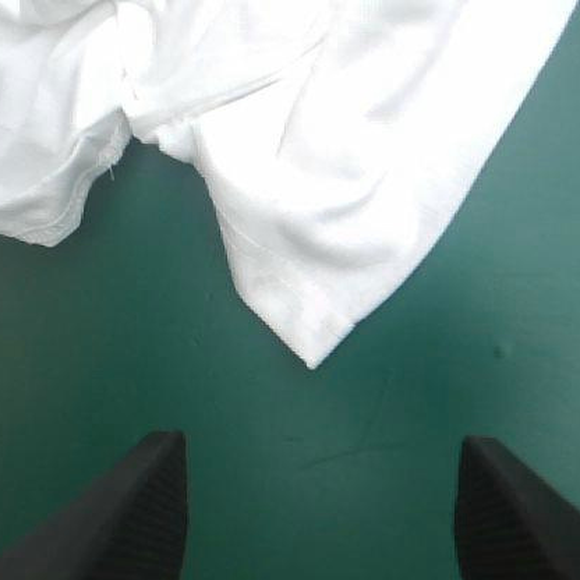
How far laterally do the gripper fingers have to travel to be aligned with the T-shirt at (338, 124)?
6 mm right.

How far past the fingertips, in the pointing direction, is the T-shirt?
About 124 mm.

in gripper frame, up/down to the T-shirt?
48 mm up.

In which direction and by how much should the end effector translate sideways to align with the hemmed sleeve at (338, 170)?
6 mm right.

